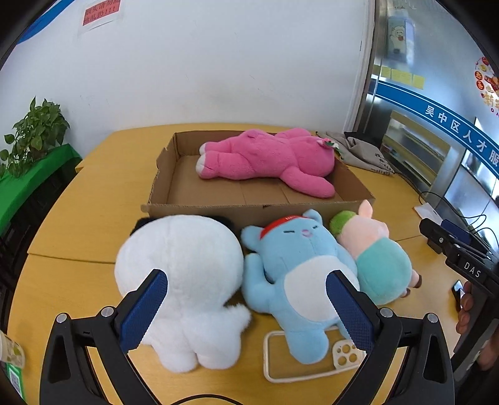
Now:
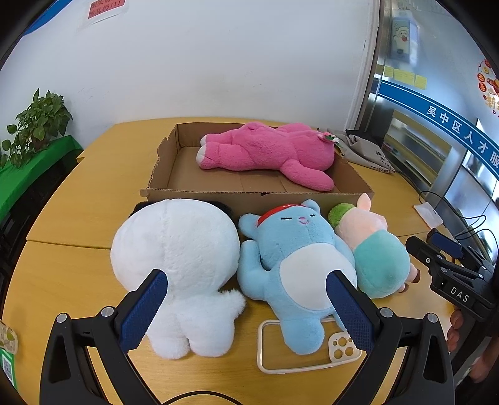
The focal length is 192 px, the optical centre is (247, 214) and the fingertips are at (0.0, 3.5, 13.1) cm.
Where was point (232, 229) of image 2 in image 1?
[235, 245]
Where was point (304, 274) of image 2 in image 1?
[308, 287]
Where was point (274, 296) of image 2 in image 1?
[279, 310]
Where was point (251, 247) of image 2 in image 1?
[255, 261]
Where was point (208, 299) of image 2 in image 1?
[214, 315]
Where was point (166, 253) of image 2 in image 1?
[172, 273]
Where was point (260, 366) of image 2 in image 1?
[266, 376]
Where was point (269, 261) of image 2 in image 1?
[274, 274]
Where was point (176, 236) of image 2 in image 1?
[181, 256]
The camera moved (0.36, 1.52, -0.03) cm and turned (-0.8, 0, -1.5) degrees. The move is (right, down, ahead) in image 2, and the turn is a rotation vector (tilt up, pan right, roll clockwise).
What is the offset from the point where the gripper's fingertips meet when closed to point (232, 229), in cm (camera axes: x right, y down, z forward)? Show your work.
Match in image 1: (235, 245)
Lens distortion: small
Without the rotation = (235, 245) rotated by (0.8, 0, 1.5) degrees = (234, 242)
Parallax in y = 242 − 229 = 13 px
Pixels from centre = 242 − 214 = 28 px
Depth = (focal length × move down − pixels from centre × move ahead) ÷ parallax = (192 × 1.52 − 28 × (-0.03)) ÷ 13 = (291.84 − (-0.84)) ÷ 13 = 292.68 ÷ 13 = 22.5 cm
Right of the camera = (x − centre x) × depth ÷ focal length = (232 − 247) × 22.5 ÷ 192 = -1.8 cm
Down from the camera = (y − centre y) × depth ÷ focal length = (229 − 214) × 22.5 ÷ 192 = 1.8 cm
Offset = (right, down, depth) − fingertips = (-1.8, 1.8, 22.5) − (0.0, 3.5, 13.1) = (-1.8, -1.7, 9.4) cm
Between the fingers? no
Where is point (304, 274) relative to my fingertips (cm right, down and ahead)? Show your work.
Match in image 1: (308, 287)
Lens distortion: too large to triangulate
Depth by eye ≈ 20.0 cm
Right of the camera ≈ 6.4 cm
Down from the camera ≈ 6.7 cm
Offset = (right, down, depth) − fingertips = (6.4, 6.7, 20.0) − (0.0, 3.5, 13.1) = (6.4, 3.2, 6.9) cm
Between the fingers? no
